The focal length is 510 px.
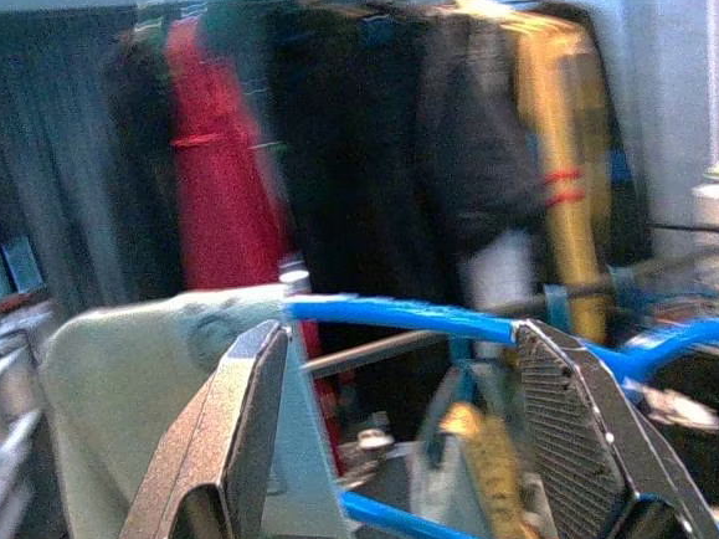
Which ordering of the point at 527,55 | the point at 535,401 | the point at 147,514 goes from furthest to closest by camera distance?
the point at 527,55 > the point at 535,401 > the point at 147,514

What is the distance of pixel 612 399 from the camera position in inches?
3.02

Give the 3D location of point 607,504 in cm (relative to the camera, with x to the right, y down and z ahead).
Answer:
(3.5, 3.3, 6.9)

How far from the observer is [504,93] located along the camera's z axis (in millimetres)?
604

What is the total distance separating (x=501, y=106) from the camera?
1.943 feet

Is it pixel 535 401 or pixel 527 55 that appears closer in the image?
pixel 535 401

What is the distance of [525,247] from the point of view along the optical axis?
0.625m

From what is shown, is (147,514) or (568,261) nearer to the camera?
(147,514)

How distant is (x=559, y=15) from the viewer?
0.683 metres

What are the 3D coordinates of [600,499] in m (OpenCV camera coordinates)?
(0.035, 0.033, 0.071)

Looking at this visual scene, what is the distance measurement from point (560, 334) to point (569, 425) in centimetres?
1.9

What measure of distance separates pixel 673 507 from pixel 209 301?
106mm

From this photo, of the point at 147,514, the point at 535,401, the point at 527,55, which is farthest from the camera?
the point at 527,55

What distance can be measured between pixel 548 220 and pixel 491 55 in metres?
0.214

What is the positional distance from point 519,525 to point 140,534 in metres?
0.500

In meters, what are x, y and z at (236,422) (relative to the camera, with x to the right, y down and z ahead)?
(-0.018, 0.023, 0.076)

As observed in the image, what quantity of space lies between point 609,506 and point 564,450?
0.014 m

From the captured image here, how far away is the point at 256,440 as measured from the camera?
0.082 meters

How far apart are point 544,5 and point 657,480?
0.759m

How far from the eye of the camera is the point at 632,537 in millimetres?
67

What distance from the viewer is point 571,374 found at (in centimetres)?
8.3

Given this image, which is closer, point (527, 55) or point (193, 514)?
point (193, 514)

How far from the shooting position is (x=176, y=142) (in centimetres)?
59.6
